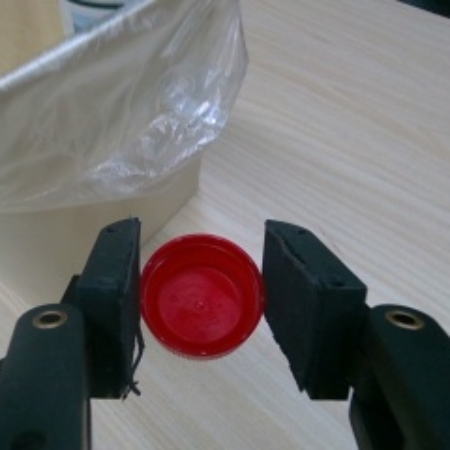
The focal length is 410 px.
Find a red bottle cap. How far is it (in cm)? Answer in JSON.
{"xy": [201, 297], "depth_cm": 9.8}
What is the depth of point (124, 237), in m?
0.093
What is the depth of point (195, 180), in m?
0.259
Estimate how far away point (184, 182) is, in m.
0.243
